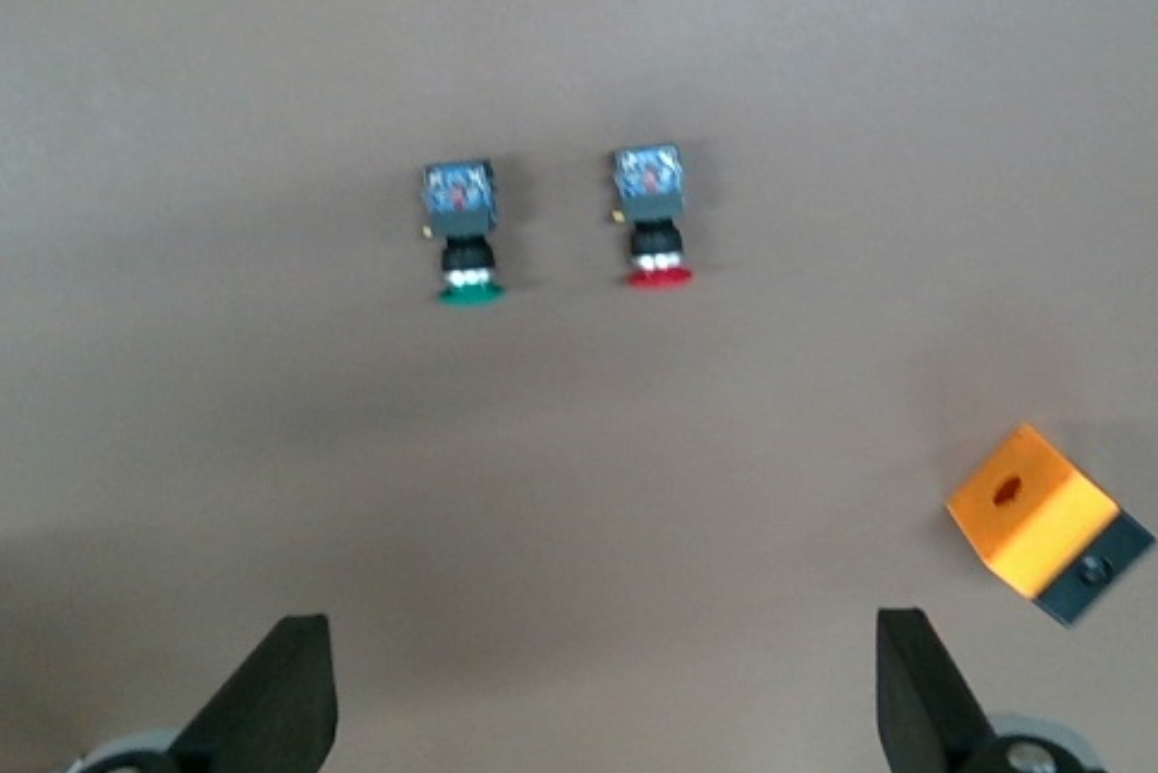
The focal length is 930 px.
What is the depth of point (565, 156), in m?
0.520
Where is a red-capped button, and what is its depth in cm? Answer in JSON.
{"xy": [654, 209], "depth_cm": 50.1}
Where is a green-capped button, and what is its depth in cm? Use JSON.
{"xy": [462, 223], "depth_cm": 50.1}
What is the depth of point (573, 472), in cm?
56.5
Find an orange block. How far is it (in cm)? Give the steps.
Position in the image: (1044, 522)
Edge pixels: (997, 577), (1089, 479)
Span in pixels = sqrt((1089 - 997)^2 + (577 - 479)^2) = 134 px
Real span ≈ 7.2 cm
Depth = focal length * real span / span in pixels = 930 * 7.2 / 134 = 50.0 cm
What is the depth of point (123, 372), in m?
0.545
